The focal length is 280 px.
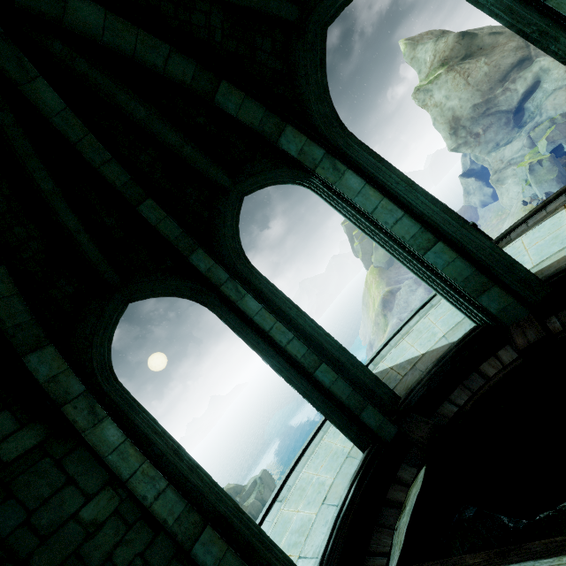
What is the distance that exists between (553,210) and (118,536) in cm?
1037

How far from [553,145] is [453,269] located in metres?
37.9

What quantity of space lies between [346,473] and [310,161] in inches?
249

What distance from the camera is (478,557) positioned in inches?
118

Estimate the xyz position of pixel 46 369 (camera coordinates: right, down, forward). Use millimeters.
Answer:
(-3386, 1234, 4051)

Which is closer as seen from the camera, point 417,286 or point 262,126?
point 262,126

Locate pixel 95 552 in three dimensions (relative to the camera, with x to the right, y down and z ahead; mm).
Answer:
(-2210, 3167, 3328)

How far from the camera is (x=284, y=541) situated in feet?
19.4

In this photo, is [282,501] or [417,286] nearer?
[282,501]

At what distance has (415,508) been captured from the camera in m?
4.45

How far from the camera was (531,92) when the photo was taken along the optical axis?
3350 cm

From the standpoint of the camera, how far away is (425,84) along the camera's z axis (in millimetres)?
40438

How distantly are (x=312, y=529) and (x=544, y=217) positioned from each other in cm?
869

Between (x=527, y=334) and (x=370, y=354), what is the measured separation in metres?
53.9

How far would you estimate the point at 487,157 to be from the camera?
38.3 m

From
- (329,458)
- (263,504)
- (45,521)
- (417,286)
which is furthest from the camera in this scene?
(417,286)

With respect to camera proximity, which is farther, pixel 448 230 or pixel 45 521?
pixel 448 230

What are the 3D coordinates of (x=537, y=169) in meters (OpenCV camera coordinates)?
(26.45, -11.82, 29.44)

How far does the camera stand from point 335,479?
19.7 ft

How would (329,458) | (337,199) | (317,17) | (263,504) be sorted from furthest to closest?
(263,504)
(329,458)
(337,199)
(317,17)

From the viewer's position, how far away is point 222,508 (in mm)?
4438

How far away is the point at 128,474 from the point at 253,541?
7.16ft

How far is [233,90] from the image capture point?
491 cm
